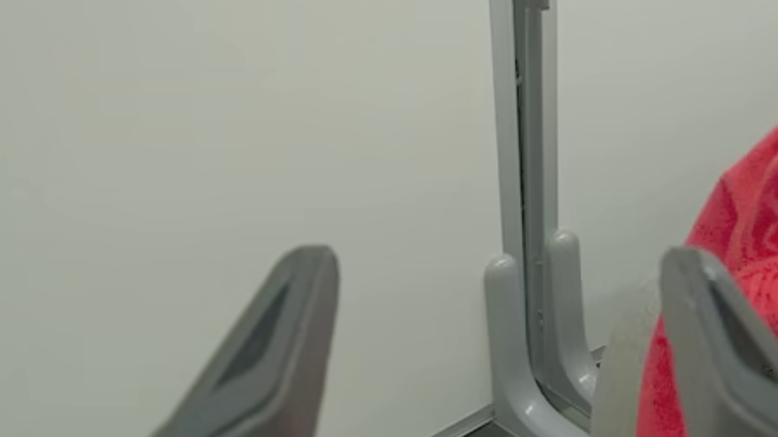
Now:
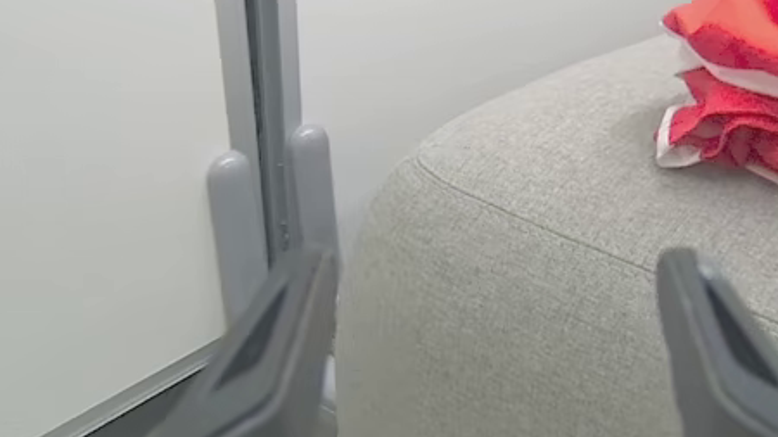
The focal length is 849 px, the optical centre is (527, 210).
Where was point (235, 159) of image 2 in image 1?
[506, 261]
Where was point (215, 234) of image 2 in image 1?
[487, 320]
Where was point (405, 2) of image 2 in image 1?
[645, 124]
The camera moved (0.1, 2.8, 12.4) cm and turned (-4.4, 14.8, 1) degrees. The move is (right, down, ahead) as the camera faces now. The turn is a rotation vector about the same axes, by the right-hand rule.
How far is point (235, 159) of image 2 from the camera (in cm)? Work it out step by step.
Same point in image 1: (506, 261)
Lens distortion: small
Corrected for the turn = (506, 261) rotated by (4.4, -14.8, -1) degrees = (281, 198)
Shift in x = 281 - 235 = 46 px
Pixels from centre = 281 - 527 = -246 px
Depth = (focal length * move right - pixels from centre * move ahead) / shift = (849 * 0.1 - (-246) * 12.4) / 46 = (84.9 - (-3050.4)) / 46 = 3135.3 / 46 = 68.2 cm
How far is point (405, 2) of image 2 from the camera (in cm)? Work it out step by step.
Same point in image 1: (645, 124)
Lens distortion: small
Corrected for the turn = (645, 124) rotated by (4.4, -14.8, -1) degrees = (422, 57)
Shift in y = 57 - 2 = 55 px
Pixels from centre = 57 - 210 = -153 px
Depth = (focal length * move down - pixels from centre * move ahead) / shift = (849 * 2.8 - (-153) * 12.4) / 55 = (2377.2 - (-1897.2)) / 55 = 4274.4 / 55 = 77.7 cm
